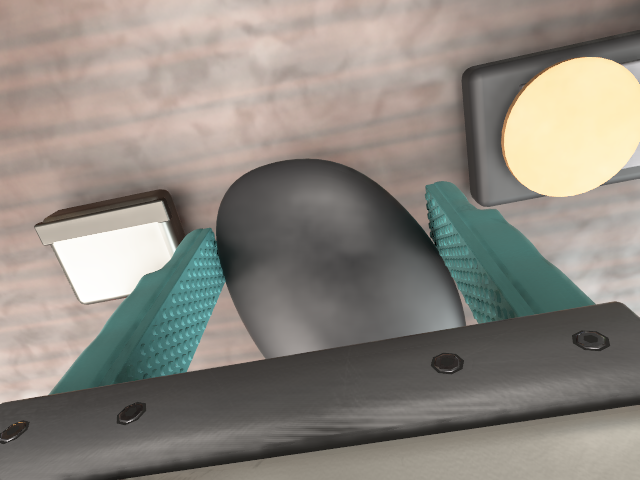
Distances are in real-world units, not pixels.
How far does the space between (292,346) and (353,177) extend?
73mm

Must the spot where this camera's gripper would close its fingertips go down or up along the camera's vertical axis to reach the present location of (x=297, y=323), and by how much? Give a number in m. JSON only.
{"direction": "down", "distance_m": 0.036}

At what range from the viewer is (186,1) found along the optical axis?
0.992ft

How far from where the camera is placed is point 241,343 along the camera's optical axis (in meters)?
0.416

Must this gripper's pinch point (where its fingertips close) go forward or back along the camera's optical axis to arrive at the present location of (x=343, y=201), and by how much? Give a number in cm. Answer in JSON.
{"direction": "back", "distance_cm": 2.7}

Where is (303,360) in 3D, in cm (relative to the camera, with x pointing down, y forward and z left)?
(2.0, 7.4, 0.3)

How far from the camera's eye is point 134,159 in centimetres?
34.7

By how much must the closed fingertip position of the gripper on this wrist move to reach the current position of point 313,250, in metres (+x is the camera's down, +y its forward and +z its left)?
(0.007, -0.022, 0.003)

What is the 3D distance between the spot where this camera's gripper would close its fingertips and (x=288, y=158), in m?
0.172

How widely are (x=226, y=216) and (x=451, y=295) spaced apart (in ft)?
0.305

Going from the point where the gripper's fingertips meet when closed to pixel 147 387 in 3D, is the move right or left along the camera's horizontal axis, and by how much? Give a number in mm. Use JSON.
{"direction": "left", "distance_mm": 30}

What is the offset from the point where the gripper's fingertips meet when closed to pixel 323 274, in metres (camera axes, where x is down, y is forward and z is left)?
(0.016, -0.020, -0.001)

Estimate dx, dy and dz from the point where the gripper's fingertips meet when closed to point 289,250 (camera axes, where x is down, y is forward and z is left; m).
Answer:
(0.007, -0.019, 0.012)

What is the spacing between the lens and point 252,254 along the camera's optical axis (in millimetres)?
173

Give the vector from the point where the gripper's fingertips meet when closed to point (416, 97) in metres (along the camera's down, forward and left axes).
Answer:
(-0.101, 0.140, -0.070)

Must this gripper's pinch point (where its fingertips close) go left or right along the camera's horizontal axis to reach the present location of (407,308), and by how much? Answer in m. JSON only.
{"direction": "right", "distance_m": 0.033}

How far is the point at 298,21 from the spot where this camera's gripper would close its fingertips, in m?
0.191

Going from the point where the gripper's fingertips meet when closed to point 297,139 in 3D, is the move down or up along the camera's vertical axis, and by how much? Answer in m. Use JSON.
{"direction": "up", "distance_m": 0.073}

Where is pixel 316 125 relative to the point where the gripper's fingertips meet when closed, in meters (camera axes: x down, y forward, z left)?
(-0.083, 0.149, 0.003)
